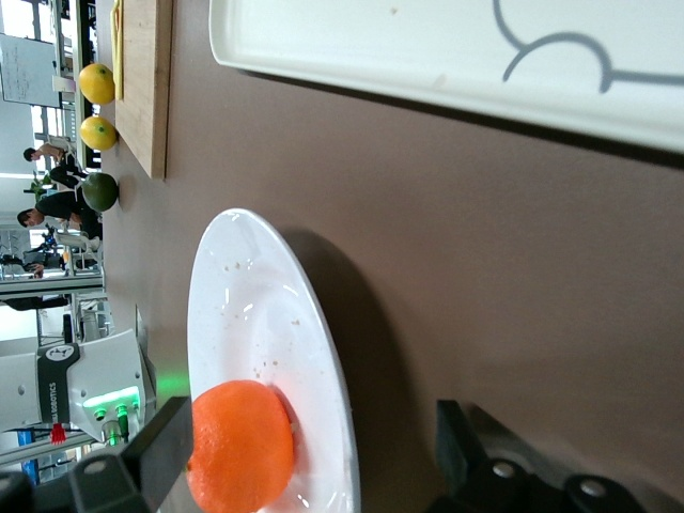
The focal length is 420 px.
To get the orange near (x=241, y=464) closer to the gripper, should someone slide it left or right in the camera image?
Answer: Right
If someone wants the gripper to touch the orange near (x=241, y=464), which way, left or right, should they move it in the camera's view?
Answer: Left
